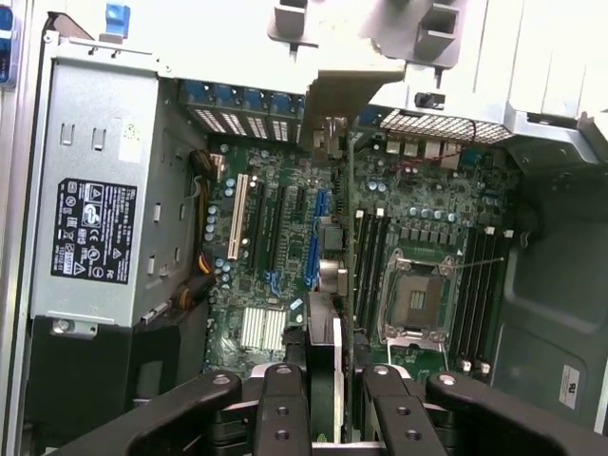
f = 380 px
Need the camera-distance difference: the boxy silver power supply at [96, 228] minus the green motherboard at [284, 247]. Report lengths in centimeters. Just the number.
-14.9

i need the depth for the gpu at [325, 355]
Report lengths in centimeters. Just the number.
12.0

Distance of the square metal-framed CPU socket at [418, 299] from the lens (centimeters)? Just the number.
39.6

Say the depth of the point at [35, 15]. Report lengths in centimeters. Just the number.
38.3

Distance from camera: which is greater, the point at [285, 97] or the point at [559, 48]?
point at [559, 48]

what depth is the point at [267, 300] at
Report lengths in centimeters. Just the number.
39.1

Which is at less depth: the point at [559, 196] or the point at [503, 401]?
point at [503, 401]

